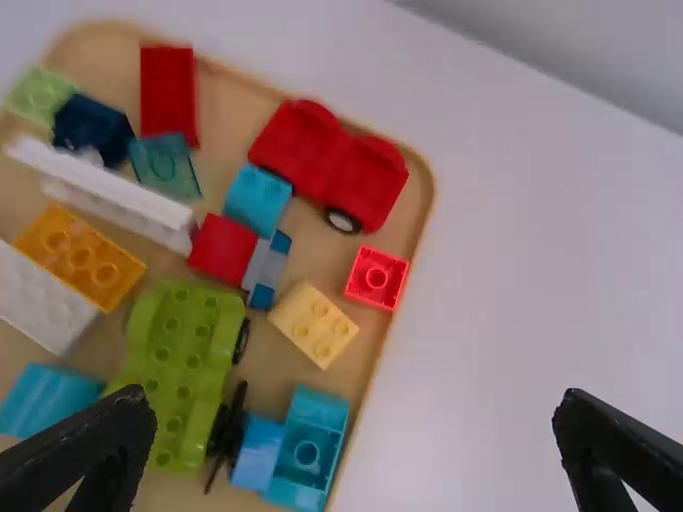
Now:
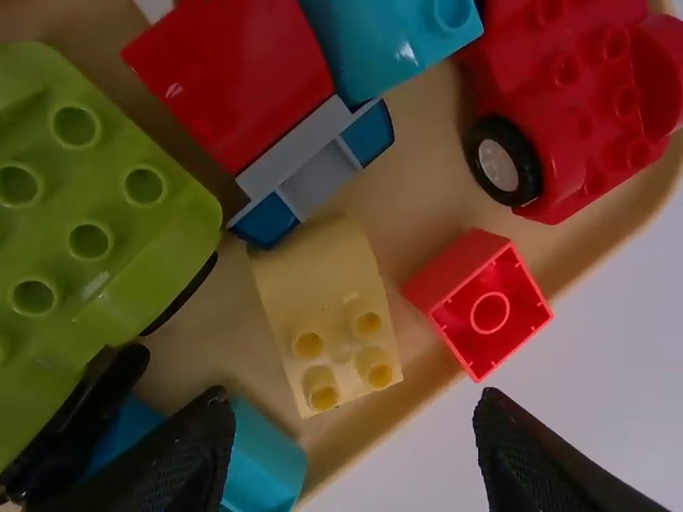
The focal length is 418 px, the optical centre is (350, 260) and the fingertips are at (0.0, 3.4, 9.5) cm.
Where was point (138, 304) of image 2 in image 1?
[226, 345]
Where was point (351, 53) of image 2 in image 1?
[255, 221]
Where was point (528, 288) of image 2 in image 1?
[384, 257]
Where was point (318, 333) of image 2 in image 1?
[305, 325]
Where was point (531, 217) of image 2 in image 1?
[367, 233]
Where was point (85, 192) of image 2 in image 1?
[193, 315]
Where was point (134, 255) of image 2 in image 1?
[218, 325]
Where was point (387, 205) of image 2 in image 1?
[309, 265]
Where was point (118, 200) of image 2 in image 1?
[205, 312]
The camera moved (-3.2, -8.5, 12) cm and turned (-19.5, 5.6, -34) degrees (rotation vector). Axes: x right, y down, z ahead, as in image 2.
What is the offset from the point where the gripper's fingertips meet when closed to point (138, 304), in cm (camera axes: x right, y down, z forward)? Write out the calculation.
In image 1: (226, 345)
Lens distortion: small
Corrected for the turn = (226, 345) rotated by (19.5, -5.6, 34) degrees = (194, 108)
Shift in y = 108 - 304 = -196 px
Pixels from centre = 108 - 260 = -152 px
Depth = (focal length * move down - pixels from centre * move ahead) / shift = (418 * (-8.5) - (-152) * 12) / (-196) = (-3553 - (-1824)) / (-196) = -1729 / (-196) = 8.8 cm
Right of the camera = (x - centre x) * depth / focal length = (138 - 350) * 8.8 / 418 = -4.5 cm
Down from the camera = (y - centre y) * depth / focal length = (304 - 260) * 8.8 / 418 = 0.9 cm
Offset = (right, down, depth) - fingertips = (-4.5, 0.9, 8.8) - (0.0, 3.4, 9.5) = (-4.5, -2.5, -0.7) cm
If I closed now, would that point be between the fingertips? no
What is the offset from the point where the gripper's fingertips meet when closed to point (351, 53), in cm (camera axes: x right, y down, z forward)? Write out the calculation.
In image 1: (255, 221)
Lens distortion: small
Corrected for the turn = (255, 221) rotated by (19.5, -5.6, 34) degrees = (288, 3)
Shift in x = 288 - 351 = -63 px
Pixels from centre = 288 - 350 = -62 px
Depth = (focal length * move right - pixels from centre * move ahead) / shift = (418 * (-3.2) - (-62) * 12) / (-63) = (-1337.6 - (-744)) / (-63) = -593.6 / (-63) = 9.4 cm
Right of the camera = (x - centre x) * depth / focal length = (351 - 350) * 9.4 / 418 = 0.0 cm
Down from the camera = (y - centre y) * depth / focal length = (53 - 260) * 9.4 / 418 = -4.7 cm
Offset = (right, down, depth) - fingertips = (0.0, -4.7, 9.4) - (0.0, 3.4, 9.5) = (0.0, -8.1, -0.1) cm
If I closed now, would that point be between the fingertips? no
